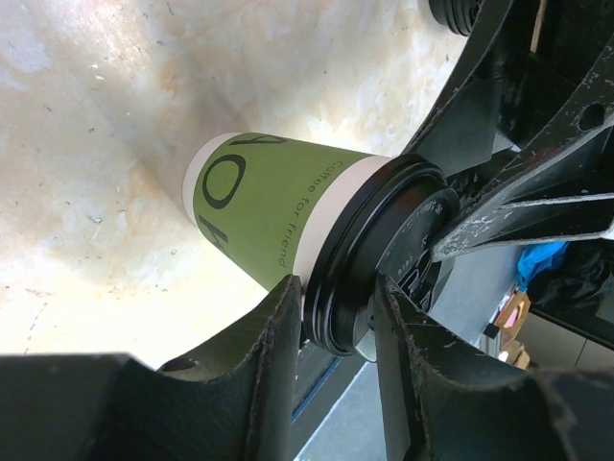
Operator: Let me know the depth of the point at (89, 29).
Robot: Roughly 6.5 in
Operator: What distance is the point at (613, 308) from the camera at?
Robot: Roughly 167.6 in
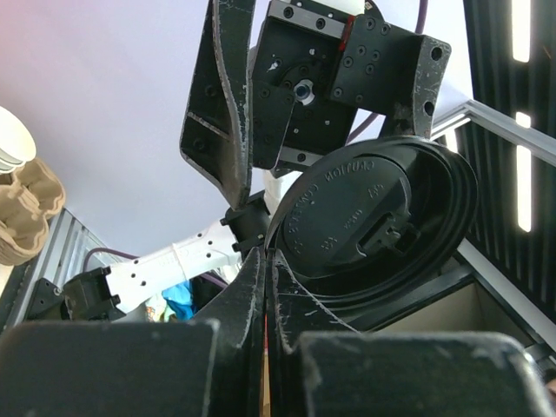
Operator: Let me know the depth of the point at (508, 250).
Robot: Roughly 161.9 in
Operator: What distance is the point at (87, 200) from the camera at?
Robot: Roughly 31.5 in
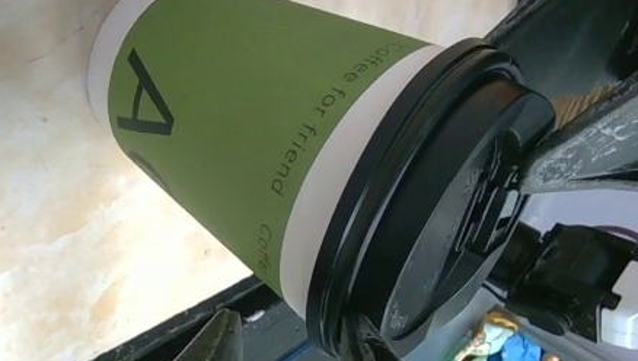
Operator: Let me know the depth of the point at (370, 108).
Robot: Roughly 5.5 in
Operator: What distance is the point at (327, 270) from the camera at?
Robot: Roughly 5.4 in
